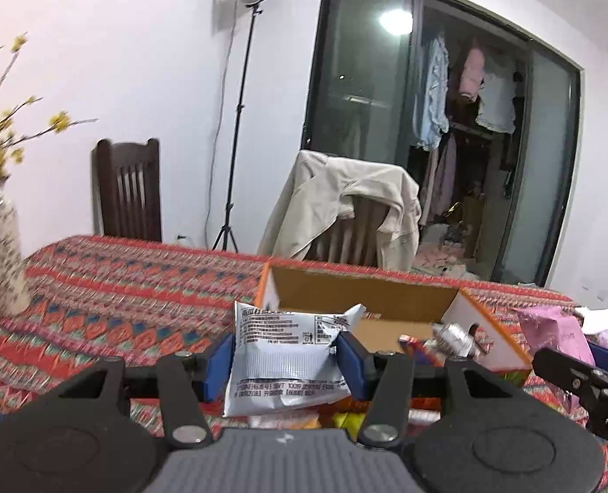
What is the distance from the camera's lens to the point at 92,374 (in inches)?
2.94

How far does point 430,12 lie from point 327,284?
8.568 feet

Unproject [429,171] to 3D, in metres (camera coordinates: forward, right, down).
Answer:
(3.075, 1.271, -0.762)

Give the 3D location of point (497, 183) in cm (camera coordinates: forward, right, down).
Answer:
(340.5, 234.8, -77.5)

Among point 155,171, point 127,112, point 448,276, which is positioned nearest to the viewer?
point 127,112

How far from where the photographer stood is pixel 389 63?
1.873m

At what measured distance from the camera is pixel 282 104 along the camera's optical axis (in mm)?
1767

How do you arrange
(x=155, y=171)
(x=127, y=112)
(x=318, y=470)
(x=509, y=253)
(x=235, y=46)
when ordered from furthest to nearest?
1. (x=509, y=253)
2. (x=235, y=46)
3. (x=155, y=171)
4. (x=127, y=112)
5. (x=318, y=470)

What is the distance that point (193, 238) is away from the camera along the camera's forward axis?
1.676 metres

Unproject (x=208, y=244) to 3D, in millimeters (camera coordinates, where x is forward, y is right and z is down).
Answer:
(1886, -563, -15)

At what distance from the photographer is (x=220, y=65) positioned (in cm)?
156.4

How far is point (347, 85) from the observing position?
75.11 inches

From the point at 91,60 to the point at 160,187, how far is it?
0.678 meters

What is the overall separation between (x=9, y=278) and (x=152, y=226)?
0.810 metres

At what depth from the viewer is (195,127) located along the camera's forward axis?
4.785ft

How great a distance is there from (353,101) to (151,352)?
199.4 cm

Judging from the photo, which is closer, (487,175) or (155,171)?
(155,171)

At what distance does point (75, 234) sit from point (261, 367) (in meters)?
0.759

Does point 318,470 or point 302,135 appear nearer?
point 318,470

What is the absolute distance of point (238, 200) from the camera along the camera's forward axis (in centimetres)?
184.2

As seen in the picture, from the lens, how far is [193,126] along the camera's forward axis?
142.8 cm

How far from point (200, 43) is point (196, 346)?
1.498m

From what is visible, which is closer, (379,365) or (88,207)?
(379,365)
